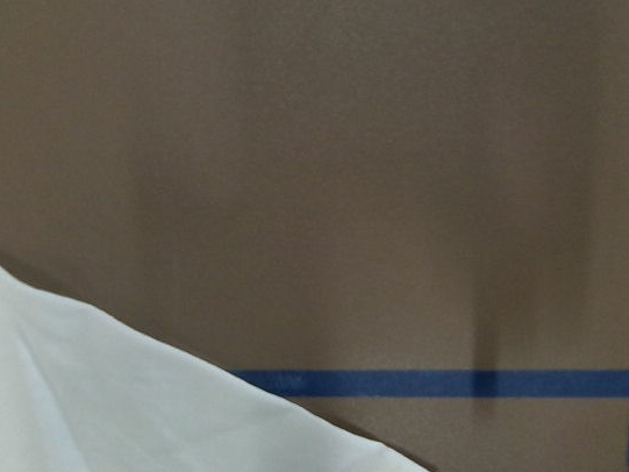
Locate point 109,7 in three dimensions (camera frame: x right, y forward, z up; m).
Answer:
(-0.065, 0.175, 0.073)

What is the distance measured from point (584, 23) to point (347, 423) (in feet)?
0.494

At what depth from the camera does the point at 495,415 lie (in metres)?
0.183

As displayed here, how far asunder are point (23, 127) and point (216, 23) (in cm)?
7.4

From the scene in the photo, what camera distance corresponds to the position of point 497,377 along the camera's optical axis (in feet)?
0.593

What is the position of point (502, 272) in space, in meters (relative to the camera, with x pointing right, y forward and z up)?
(0.062, 0.176, -0.012)

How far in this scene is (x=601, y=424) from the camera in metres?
0.180

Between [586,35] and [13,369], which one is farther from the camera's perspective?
[13,369]

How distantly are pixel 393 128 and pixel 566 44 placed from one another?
5.8 cm

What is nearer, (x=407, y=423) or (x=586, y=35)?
(x=586, y=35)

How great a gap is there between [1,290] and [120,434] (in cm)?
6.6

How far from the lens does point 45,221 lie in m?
0.186

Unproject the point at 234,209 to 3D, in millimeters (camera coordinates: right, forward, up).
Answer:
(-27, 180, 9)

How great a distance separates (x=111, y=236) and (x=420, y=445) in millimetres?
129

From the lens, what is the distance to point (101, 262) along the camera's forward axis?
7.32 inches

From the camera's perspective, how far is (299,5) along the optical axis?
0.170 m

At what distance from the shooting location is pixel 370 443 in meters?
0.185

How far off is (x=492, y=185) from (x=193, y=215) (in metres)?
0.099

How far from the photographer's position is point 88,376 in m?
0.190

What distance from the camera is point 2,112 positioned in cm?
18.2
